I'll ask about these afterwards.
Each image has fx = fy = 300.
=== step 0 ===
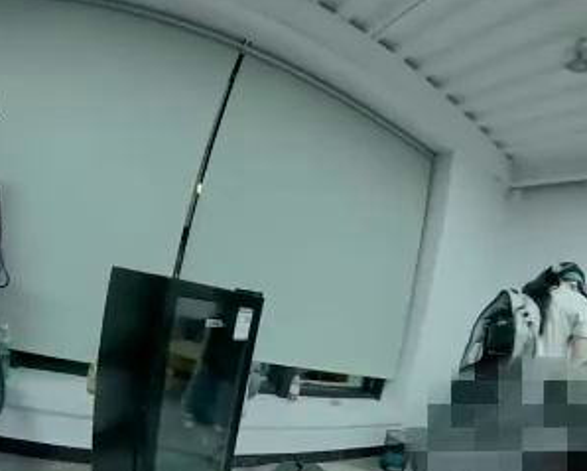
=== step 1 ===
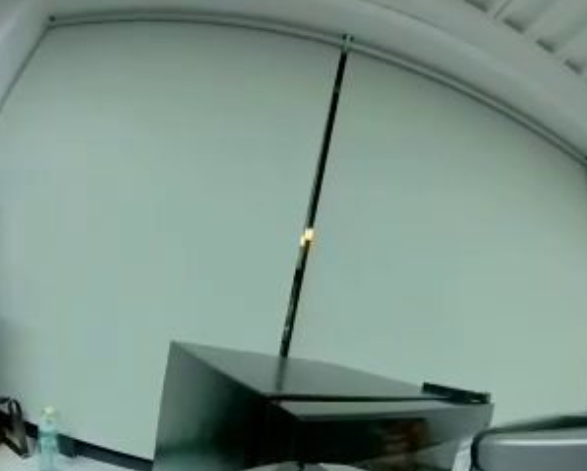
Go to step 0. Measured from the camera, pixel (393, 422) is one hundred eighty-five centimetres away.
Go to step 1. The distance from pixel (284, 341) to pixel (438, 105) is one hundred thirty-nine centimetres.
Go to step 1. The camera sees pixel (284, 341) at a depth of one hundred seven centimetres.
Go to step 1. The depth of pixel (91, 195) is one hundred fourteen centimetres.
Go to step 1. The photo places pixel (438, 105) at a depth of one hundred forty-six centimetres.
